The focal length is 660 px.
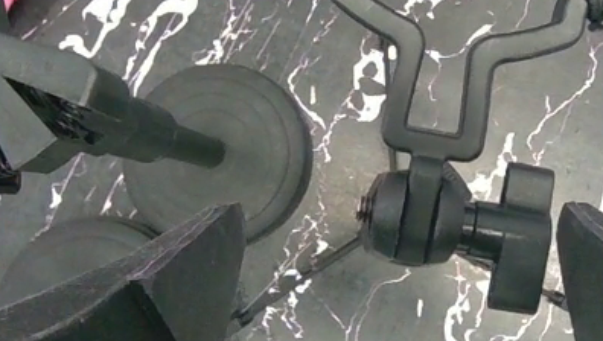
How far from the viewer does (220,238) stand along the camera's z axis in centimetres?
13.7

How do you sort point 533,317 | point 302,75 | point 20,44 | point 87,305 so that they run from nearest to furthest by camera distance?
point 87,305
point 20,44
point 533,317
point 302,75

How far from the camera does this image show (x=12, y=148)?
0.186m

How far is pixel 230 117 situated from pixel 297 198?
60 millimetres

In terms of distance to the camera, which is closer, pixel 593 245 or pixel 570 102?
pixel 593 245

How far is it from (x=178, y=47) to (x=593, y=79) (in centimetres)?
25.4

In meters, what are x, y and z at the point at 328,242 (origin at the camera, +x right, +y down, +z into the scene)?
(0.017, 0.042, 0.395)

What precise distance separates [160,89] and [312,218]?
11.8 centimetres

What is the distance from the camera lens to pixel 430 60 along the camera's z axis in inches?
15.44

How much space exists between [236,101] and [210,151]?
1.62 inches

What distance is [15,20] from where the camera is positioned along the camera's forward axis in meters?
0.431

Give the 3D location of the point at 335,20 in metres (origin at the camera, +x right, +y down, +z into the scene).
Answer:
(0.022, -0.092, 0.404)

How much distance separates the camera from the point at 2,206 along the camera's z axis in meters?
0.424

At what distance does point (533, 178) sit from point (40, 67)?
0.130 m

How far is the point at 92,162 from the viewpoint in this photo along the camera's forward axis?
41.9 centimetres

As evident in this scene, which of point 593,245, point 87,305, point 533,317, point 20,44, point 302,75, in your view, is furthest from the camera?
point 302,75

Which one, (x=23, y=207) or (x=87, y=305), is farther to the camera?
(x=23, y=207)

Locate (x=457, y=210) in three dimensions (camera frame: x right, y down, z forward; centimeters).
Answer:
(2.9, 0.8, 12.1)

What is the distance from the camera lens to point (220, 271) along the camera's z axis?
0.138 m

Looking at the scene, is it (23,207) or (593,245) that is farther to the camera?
(23,207)

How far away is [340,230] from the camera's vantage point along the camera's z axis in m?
0.396

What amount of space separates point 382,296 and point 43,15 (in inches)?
10.57

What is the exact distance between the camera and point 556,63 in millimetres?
382
